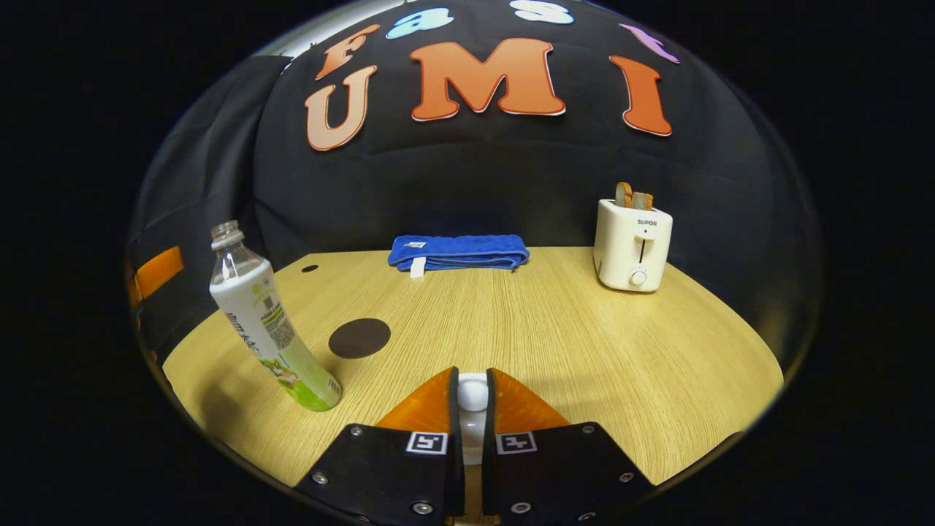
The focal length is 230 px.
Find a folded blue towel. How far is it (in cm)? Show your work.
Location: (459, 251)
Edge pixels: (388, 256), (529, 255)
Span in the image = sqrt((529 - 388)^2 + (256 - 255)^2) = 141 px
Physical span: about 35.0 cm
Distance = focal length * physical span / span in the image = 230 * 35.0 / 141 = 57.1 cm
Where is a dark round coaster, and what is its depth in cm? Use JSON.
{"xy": [359, 337], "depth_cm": 29.1}
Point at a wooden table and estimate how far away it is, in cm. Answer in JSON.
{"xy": [621, 350], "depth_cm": 22.7}
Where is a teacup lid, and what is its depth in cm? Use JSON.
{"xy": [472, 394], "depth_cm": 12.1}
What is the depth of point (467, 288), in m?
0.433
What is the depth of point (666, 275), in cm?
38.7
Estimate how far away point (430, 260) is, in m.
0.542
